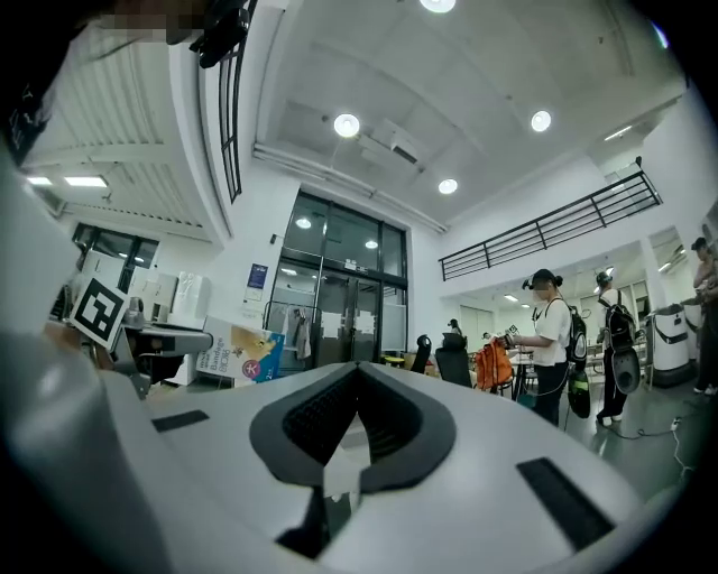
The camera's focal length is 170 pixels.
### Is point <449, 318> nearer the camera than point <390, 362> is?
[A] Yes
[B] No
B

### In this photo, does point <357, 216> lie less than 2m from the point the shot was taken from?
[A] Yes
[B] No
B

### please estimate depth for point <405, 270>
[A] 4.81m
[B] 1.18m
[C] 2.38m
[D] 0.58m
A

### Is point <288, 281> nearer the camera than point <330, 242>, or is it the reverse?
[A] point <330, 242>
[B] point <288, 281>
B

### From where this photo was taken, how far away is point <476, 160>?
[A] 3.49m
[B] 6.78m
[C] 1.80m
[D] 0.93m
A

### Estimate, in the real 3D scene, the distance from point <449, 318> to point <288, 281>.
[A] 4.55m
[B] 2.71m
[C] 7.63m
[D] 12.78m
A

### Not the pixel distance, the real one: how far is point <357, 216> from point <405, 270>?
[A] 0.54m
[B] 1.32m
[C] 2.05m
[D] 0.85m
C

